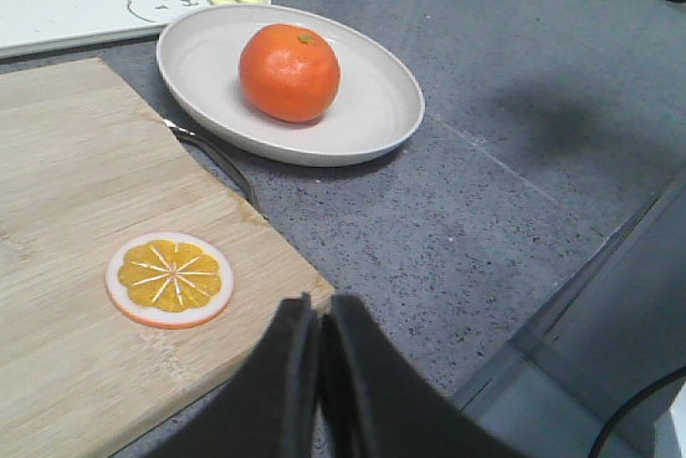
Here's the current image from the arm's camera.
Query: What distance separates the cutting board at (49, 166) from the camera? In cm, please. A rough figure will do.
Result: 33 cm
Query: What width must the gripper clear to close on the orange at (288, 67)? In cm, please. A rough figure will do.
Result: 7 cm
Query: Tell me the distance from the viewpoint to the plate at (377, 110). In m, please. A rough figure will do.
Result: 0.48 m
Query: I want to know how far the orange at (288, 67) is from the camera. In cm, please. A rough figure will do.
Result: 40 cm
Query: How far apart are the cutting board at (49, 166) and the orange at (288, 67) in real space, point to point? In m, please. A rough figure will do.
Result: 0.16 m
